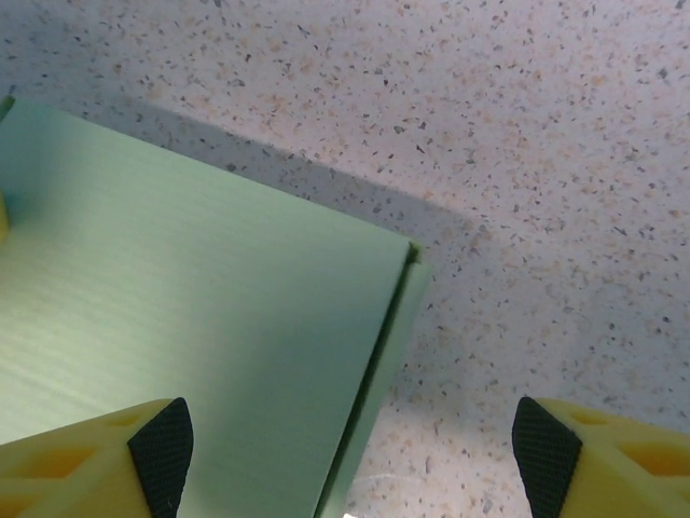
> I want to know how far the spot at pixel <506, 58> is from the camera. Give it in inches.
6.9 inches
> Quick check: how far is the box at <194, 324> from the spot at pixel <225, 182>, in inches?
1.8 inches
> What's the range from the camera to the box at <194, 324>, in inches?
5.0 inches
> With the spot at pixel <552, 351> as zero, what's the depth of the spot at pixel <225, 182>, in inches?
-1.1 inches
